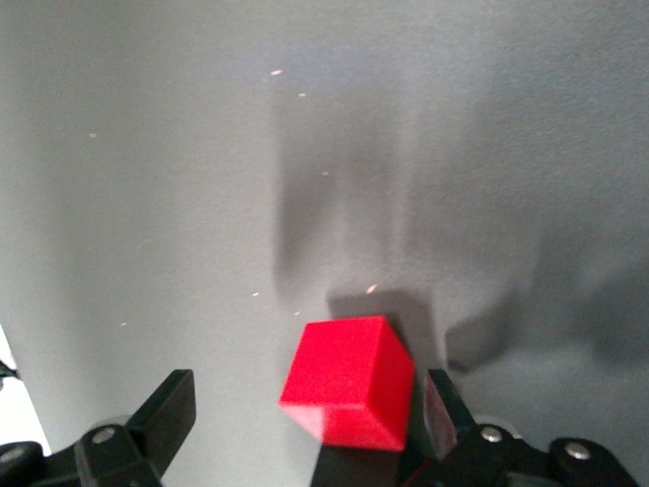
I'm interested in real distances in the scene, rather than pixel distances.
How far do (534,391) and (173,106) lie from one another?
0.179 meters

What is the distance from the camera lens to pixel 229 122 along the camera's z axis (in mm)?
153

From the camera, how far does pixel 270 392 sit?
0.203 metres

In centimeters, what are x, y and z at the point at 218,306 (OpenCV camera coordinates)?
(-5.4, 3.1, 19.5)

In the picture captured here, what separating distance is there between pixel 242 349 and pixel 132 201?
0.092m

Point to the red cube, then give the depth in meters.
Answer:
(350,380), 0.123 meters

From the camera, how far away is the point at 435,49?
11.6 cm

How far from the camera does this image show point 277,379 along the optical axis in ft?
0.648

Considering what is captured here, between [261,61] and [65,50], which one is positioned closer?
[261,61]

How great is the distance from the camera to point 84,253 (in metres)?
0.224

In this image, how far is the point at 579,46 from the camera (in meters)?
0.102

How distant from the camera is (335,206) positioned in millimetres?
149

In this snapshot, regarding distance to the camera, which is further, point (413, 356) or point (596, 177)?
point (413, 356)

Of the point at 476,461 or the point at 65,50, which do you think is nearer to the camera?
the point at 476,461

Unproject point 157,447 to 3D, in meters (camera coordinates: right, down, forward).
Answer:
(-0.052, 0.062, 0.118)

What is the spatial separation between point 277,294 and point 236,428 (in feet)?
0.338

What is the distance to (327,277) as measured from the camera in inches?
6.38

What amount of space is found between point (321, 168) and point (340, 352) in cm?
6.6
